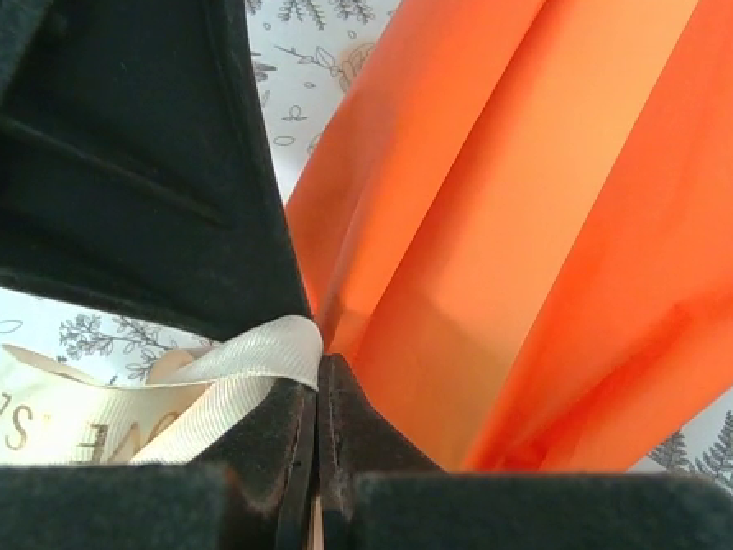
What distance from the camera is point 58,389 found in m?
0.130

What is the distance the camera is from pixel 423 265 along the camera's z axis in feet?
0.571

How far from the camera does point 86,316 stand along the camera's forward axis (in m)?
0.247

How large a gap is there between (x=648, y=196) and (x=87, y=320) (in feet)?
0.665

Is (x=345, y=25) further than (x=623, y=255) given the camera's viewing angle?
Yes

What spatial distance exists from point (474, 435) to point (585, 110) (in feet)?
0.313

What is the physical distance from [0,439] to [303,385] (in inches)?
2.61

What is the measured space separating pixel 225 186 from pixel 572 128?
0.350ft

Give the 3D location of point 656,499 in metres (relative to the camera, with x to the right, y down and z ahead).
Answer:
(0.015, 0.012, 0.034)

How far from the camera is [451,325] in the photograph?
17.2cm

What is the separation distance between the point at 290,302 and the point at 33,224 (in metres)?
0.053

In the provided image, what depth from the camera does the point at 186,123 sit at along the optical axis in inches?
4.43

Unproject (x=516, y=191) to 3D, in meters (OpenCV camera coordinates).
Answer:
(0.040, -0.023, 0.177)

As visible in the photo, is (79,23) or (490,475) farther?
(79,23)

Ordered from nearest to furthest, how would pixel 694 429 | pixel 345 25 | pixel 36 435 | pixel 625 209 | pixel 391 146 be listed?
pixel 36 435 < pixel 391 146 < pixel 625 209 < pixel 694 429 < pixel 345 25

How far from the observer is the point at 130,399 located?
130 mm

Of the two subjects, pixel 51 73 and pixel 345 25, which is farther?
pixel 345 25

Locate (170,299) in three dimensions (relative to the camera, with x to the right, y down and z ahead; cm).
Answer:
(-3.9, 0.5, 12.5)

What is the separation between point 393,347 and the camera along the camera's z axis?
0.173m

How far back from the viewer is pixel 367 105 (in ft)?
0.585

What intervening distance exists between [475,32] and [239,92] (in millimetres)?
83

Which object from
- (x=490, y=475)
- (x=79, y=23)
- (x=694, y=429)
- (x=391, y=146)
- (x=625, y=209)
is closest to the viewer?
(x=490, y=475)

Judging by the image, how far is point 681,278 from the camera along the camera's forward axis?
195 mm
